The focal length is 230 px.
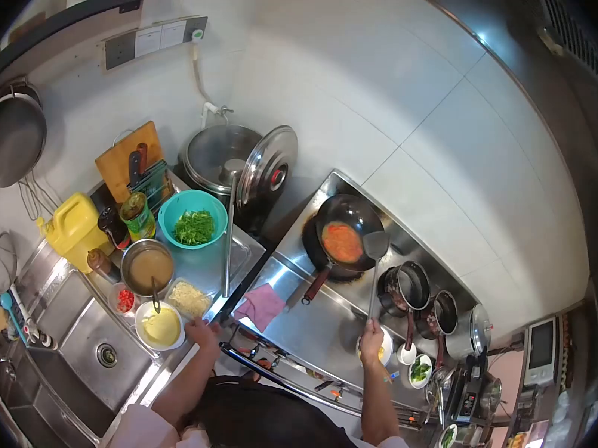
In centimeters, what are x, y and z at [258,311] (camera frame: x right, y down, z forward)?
(-14.2, 30.5, 75.3)

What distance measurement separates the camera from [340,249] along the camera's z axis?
94.7 centimetres

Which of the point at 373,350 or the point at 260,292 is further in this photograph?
the point at 260,292

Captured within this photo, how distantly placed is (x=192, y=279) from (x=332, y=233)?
58.8 centimetres

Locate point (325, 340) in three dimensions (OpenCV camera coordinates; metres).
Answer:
(0.106, 0.457, 0.816)

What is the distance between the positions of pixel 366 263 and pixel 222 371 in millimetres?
1098

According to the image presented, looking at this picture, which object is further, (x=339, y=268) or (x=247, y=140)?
(x=247, y=140)

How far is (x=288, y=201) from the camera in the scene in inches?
52.53

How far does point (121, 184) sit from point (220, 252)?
427 mm

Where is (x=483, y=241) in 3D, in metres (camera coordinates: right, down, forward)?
(0.877, 0.072, 0.825)

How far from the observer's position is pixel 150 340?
0.53m

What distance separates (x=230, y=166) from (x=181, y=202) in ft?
0.78

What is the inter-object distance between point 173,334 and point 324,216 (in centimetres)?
69.9

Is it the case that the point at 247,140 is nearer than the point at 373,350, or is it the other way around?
the point at 373,350

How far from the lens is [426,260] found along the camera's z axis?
1141mm

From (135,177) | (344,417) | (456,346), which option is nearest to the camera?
(135,177)

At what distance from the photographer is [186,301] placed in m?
0.63

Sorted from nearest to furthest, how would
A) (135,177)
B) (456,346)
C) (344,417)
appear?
(135,177)
(344,417)
(456,346)

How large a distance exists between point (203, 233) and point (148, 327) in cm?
37.7

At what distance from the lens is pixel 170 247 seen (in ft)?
2.41

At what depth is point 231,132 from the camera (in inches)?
35.47

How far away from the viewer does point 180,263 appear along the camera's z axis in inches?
28.40

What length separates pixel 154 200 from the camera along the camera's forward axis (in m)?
0.65
